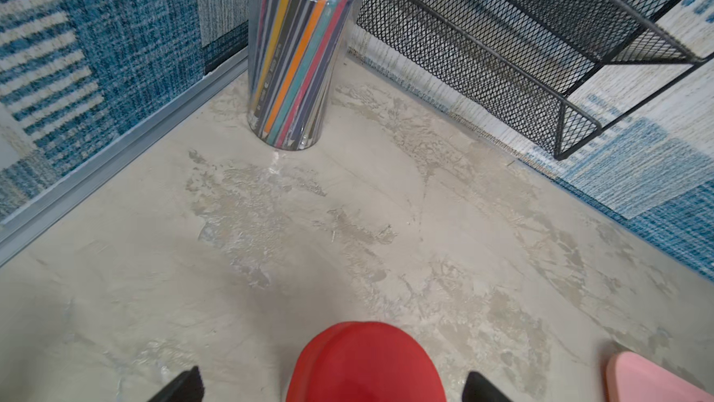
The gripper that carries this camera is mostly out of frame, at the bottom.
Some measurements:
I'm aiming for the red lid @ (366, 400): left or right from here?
right
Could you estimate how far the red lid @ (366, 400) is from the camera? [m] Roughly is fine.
0.11
